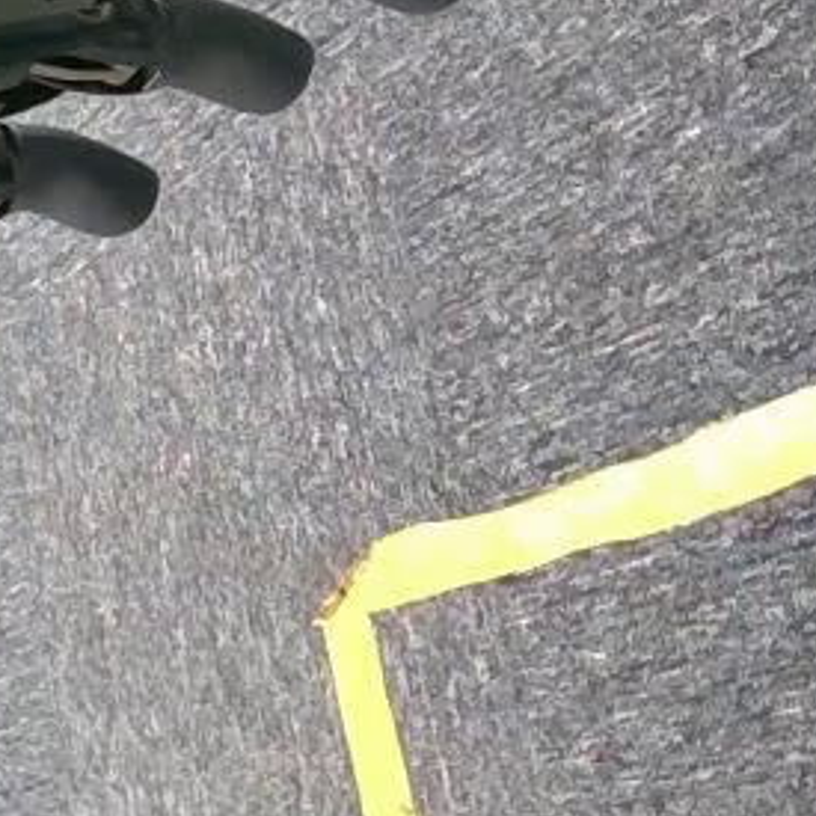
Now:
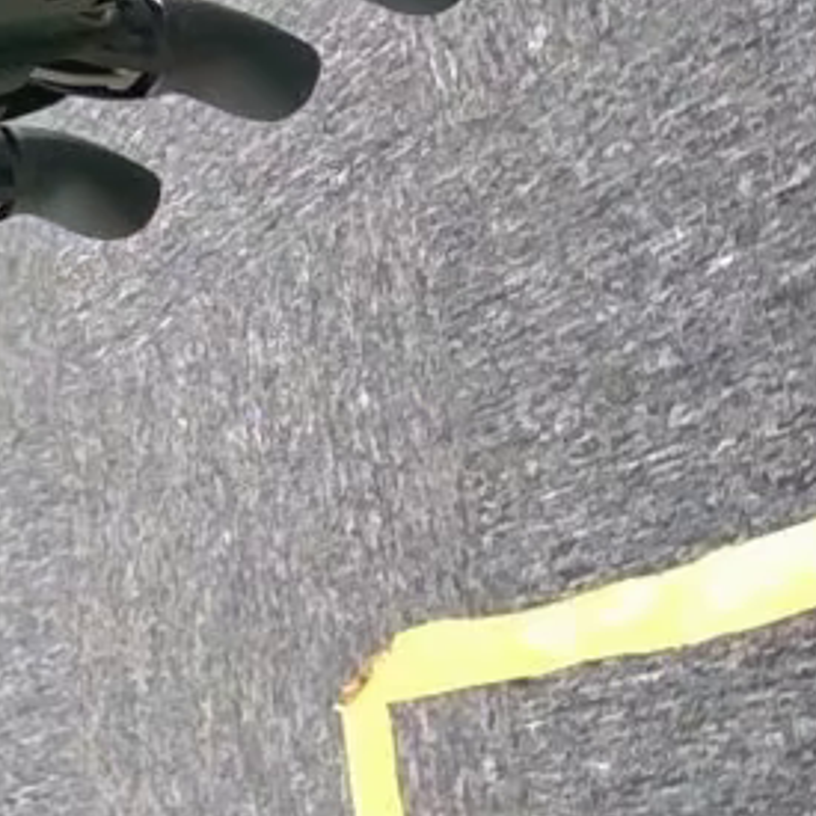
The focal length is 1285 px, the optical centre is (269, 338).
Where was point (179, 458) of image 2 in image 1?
[129, 384]
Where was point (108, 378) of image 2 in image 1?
[46, 308]
